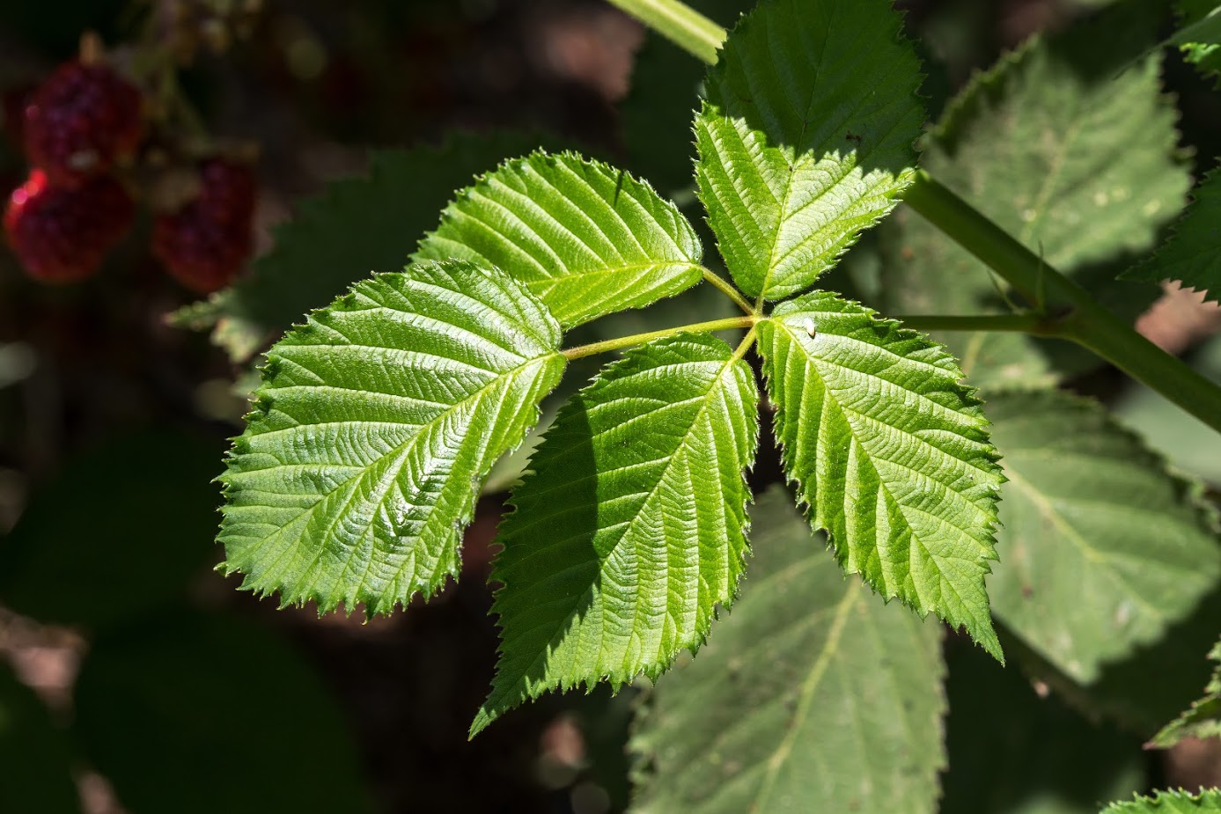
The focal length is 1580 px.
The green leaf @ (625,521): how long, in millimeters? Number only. 68
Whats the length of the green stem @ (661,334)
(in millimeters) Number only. 30
